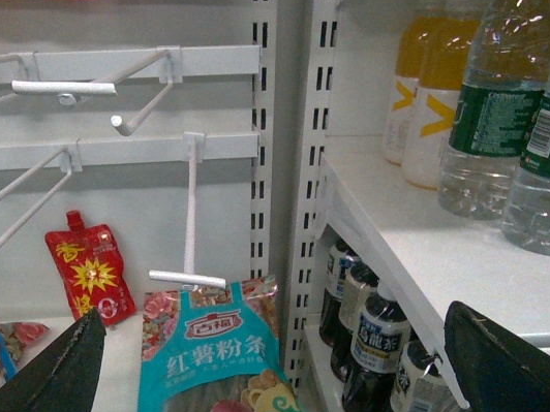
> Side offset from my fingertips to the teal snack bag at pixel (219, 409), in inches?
0.9 inches to the left
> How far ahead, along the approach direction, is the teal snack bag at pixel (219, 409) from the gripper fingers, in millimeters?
198 millimeters
